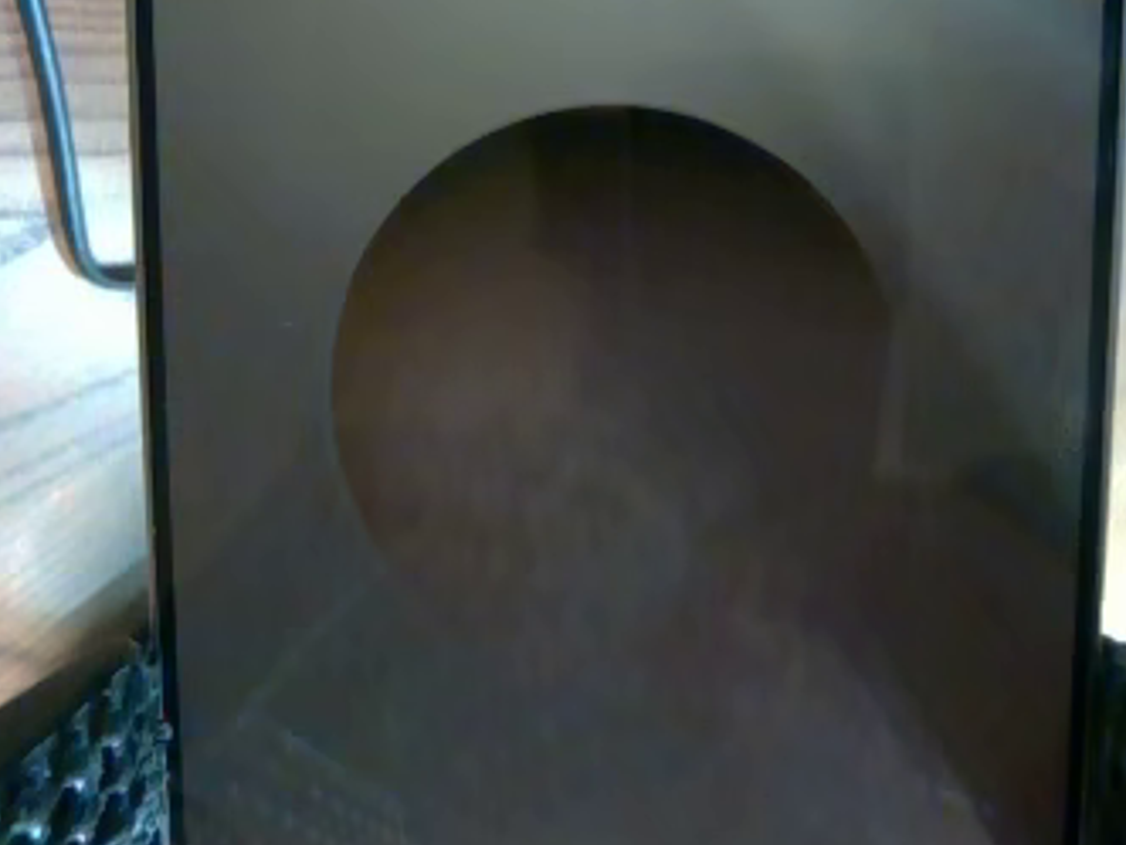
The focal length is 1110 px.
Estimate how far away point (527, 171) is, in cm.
8.5
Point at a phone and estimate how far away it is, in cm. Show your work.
Location: (635, 8)
Opposite edges: (144, 322), (1110, 322)
Size in the image = 1110 - 144 = 966 px
True size ≈ 7.5 cm
Distance = focal length × true size / size in the image = 1110 × 7.5 / 966 = 8.6 cm
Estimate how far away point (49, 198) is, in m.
0.267
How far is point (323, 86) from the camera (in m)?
0.084
